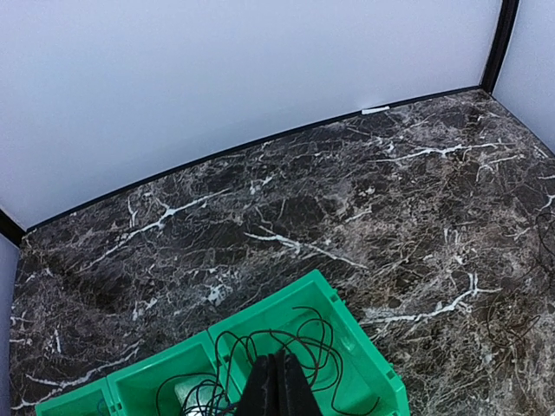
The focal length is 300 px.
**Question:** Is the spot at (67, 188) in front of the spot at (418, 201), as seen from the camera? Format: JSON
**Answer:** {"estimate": false}

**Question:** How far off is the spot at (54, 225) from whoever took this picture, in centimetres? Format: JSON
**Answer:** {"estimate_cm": 47.1}

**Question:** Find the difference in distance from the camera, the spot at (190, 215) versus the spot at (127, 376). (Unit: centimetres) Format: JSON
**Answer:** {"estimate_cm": 20.9}

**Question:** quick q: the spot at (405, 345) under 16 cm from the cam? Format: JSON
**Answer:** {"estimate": false}

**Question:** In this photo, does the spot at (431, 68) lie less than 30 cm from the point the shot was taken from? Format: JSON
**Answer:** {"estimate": false}

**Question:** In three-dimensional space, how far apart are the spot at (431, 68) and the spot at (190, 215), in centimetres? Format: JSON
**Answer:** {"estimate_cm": 57.3}

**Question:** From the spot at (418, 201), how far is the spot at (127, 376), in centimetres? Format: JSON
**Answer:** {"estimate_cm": 43.0}

